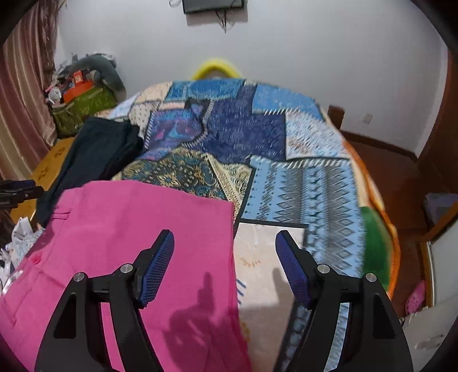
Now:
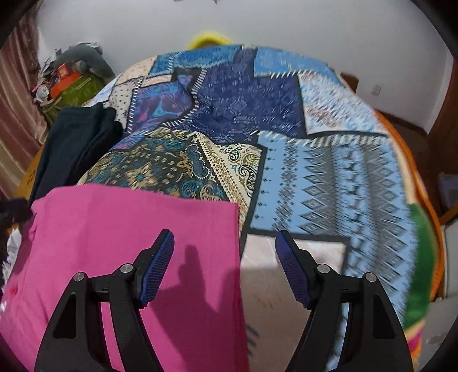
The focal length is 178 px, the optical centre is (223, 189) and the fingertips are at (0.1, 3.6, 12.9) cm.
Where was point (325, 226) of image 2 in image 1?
[291, 218]
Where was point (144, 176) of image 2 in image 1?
[171, 180]
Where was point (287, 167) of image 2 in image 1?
[268, 181]
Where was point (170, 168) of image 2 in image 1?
[189, 176]
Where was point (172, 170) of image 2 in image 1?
[191, 177]
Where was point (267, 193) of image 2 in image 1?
[253, 197]
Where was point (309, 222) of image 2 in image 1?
[280, 216]
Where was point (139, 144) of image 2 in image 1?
[165, 157]
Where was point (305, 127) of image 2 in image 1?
[285, 154]
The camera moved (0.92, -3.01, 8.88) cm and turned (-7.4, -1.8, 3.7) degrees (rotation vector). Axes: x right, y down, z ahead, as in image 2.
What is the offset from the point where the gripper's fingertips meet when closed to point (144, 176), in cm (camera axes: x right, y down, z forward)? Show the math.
Match in image 1: (171, 180)
Lens distortion: too large to triangulate
Depth ≈ 16.9 cm
Right of the camera ≈ -8.1 cm
Down from the camera ≈ -1.3 cm
From the fingertips = (right, down, depth) - fingertips = (-8.1, -1.3, 16.9) - (0.1, 3.6, 12.9) = (-8.2, -4.9, 4.0) cm
Would closing now pinch that exact spot? no
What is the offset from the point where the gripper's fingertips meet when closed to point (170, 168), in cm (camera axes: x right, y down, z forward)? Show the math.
Match in image 1: (189, 176)
Lens distortion: small
Without the rotation = (189, 176) rotated by (7.4, 1.8, -3.7) degrees = (193, 155)
Shift in x = 193 - 170 = 23 px
Pixels from centre = 193 - 223 = -30 px
Depth = (focal length * move right - pixels from centre * move ahead) / shift = (178 * 0.92 - (-30) * 8.88) / 23 = (163.76 - (-266.4)) / 23 = 430.16 / 23 = 18.7 cm
Right of the camera ≈ -5.9 cm
Down from the camera ≈ -2.3 cm
From the fingertips = (right, down, depth) - fingertips = (-5.9, -2.3, 18.7) - (0.1, 3.6, 12.9) = (-6.0, -5.9, 5.8) cm
Would closing now pinch that exact spot? no
